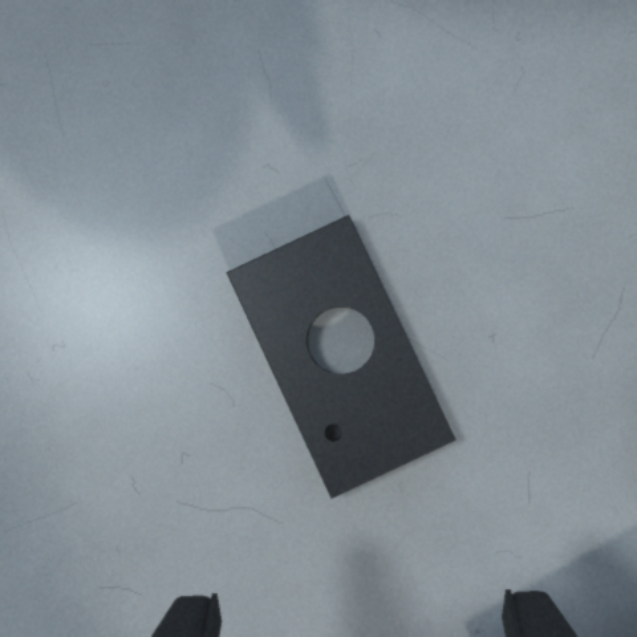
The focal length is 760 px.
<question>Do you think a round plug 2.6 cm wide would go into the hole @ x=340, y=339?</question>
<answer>No</answer>
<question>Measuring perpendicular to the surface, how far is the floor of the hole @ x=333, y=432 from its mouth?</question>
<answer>~0.6 cm</answer>
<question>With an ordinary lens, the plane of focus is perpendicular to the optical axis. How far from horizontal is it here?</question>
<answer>~4 degrees</answer>
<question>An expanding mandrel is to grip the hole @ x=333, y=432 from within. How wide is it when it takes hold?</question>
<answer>~0.5 cm</answer>
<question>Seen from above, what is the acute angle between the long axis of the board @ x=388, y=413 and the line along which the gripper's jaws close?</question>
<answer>~66 degrees</answer>
